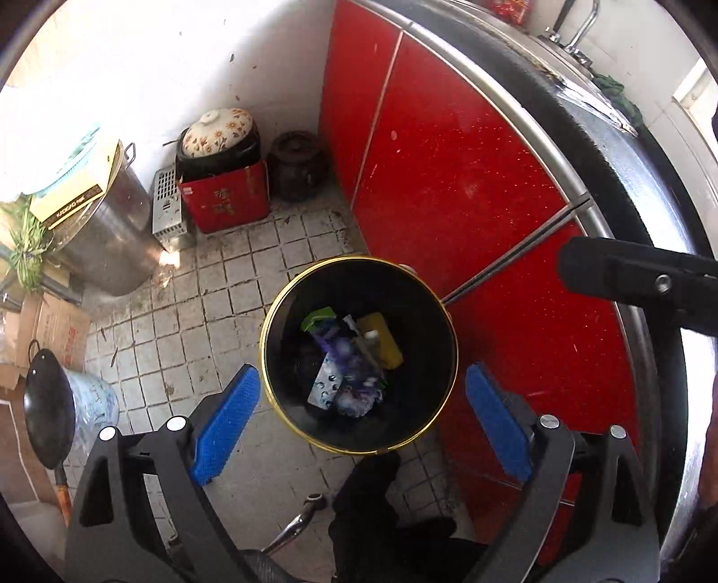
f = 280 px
1. Okay, the point at (246, 297) versus the point at (361, 315): which one's closer to the camera?
A: the point at (361, 315)
B: the point at (246, 297)
A: the point at (361, 315)
2. I want to know how far the point at (389, 110) is from the camera.
A: 94.9 centimetres
B: 205.8 centimetres
C: 43.8 centimetres
C: 43.8 centimetres
3. Is the point at (160, 325) in excess of 30 centimetres from the lens?
A: No
B: Yes
B: Yes
4. Let me know the depth of the point at (172, 298).
A: 75.2 centimetres
B: 144.0 centimetres
C: 528.5 centimetres
D: 275.9 centimetres
A: 75.2 centimetres
5. Give the depth of the point at (378, 85) relative to the camera.
A: 161.0 centimetres
B: 43.4 centimetres
C: 83.6 centimetres
D: 22.6 centimetres
B: 43.4 centimetres
